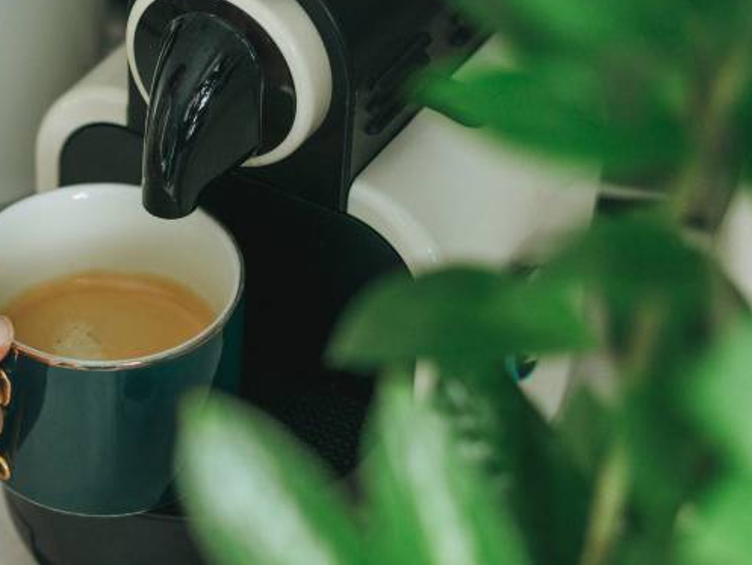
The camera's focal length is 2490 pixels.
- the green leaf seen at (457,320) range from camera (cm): 49.0
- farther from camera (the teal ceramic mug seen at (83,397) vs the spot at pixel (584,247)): teal ceramic mug seen at (83,397)
